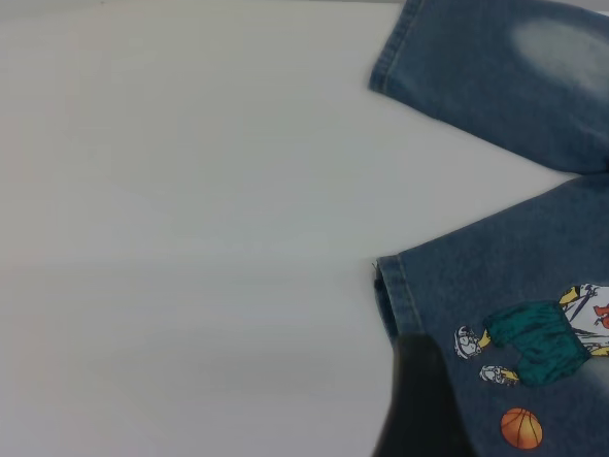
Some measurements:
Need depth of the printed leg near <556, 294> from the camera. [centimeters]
48.3 cm
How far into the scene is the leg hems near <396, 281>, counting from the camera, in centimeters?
48.9 cm
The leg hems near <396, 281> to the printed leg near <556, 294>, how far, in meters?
0.122 m
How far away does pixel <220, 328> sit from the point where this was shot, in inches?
18.6 in
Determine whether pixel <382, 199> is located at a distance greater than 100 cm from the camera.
No
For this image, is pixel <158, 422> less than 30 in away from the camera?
Yes
